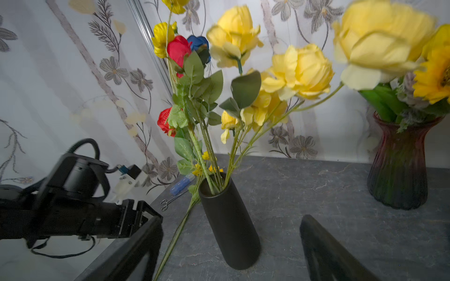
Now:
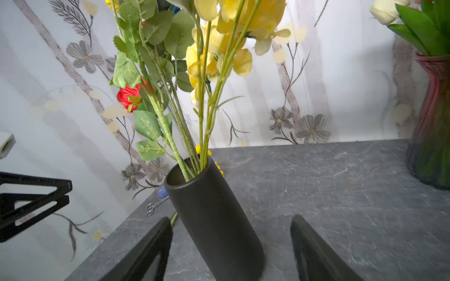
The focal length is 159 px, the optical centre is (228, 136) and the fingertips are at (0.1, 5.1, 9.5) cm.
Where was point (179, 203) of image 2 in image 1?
[208, 208]
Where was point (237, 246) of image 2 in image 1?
[244, 238]
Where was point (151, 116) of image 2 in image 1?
[187, 143]
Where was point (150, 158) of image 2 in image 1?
[185, 173]
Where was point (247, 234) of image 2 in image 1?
[252, 231]
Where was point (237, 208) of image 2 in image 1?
[246, 213]
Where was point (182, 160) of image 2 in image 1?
[209, 176]
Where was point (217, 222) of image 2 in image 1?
[232, 221]
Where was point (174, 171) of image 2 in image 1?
[203, 184]
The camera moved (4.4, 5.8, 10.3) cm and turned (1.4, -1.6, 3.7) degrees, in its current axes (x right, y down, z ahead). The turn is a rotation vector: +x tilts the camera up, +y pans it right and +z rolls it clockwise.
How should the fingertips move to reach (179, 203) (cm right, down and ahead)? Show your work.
In image 1: (208, 208)
Lens distortion: small
With the camera's turn undone = (208, 208) rotated by (-1.4, 1.6, -3.7) degrees = (217, 214)
Parallax in x = 217 − 179 = 38 px
Pixels from centre = 217 − 228 = -11 px
Depth = (focal length × move right − pixels from centre × move ahead) ÷ parallax = (159 × 4.4 − (-11) × 10.3) ÷ 38 = (699.6 − (-113.3)) ÷ 38 = 812.9 ÷ 38 = 21.4 cm
Right of the camera ≈ -6.6 cm
Down from the camera ≈ 8.5 cm
From the fingertips = (right, down, depth) − fingertips = (-6.6, 8.5, 21.4) − (0.1, 5.1, 9.5) = (-6.7, 3.4, 11.9) cm
Between the fingers? no
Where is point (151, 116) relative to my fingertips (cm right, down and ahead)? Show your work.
In image 1: (187, 143)
Lens distortion: small
With the camera's turn undone = (187, 143) rotated by (-1.4, 1.6, -3.7) degrees = (192, 149)
Parallax in x = 192 − 151 = 41 px
Pixels from centre = 192 − 228 = -36 px
Depth = (focal length × move right − pixels from centre × move ahead) ÷ parallax = (159 × 4.4 − (-36) × 10.3) ÷ 41 = (699.6 − (-370.8)) ÷ 41 = 1070.4 ÷ 41 = 26.1 cm
Right of the camera ≈ -12.6 cm
Down from the camera ≈ -3.0 cm
From the fingertips = (right, down, depth) − fingertips = (-12.6, -3.0, 26.1) − (0.1, 5.1, 9.5) = (-12.7, -8.1, 16.6) cm
Between the fingers? no
